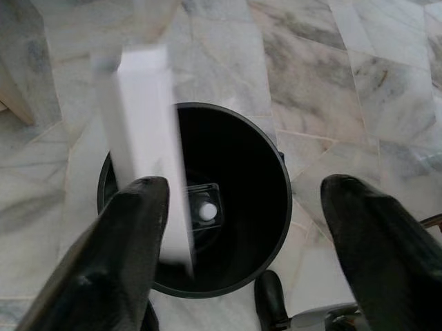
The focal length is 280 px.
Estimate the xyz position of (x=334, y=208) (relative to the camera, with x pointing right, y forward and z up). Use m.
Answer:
(0.036, 0.089, -0.015)

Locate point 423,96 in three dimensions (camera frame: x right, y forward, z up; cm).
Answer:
(73.2, 101.1, 23.8)

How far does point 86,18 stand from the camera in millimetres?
781

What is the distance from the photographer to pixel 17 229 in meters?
0.588

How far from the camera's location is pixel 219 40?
84.2cm

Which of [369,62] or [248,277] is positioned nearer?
[248,277]

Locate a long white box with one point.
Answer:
[148, 139]

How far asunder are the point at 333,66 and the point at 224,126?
2.061 feet

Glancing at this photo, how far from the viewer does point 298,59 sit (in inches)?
35.30

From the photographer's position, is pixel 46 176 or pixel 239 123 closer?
pixel 239 123

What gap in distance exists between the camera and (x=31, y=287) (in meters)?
0.565

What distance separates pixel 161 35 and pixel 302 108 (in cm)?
46.5

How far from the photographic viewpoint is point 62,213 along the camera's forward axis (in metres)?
0.617

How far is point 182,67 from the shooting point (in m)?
0.793

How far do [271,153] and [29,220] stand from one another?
0.532 meters

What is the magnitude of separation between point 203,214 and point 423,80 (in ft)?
3.176

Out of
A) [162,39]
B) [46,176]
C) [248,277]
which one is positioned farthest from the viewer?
[162,39]

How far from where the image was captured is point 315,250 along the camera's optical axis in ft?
2.417
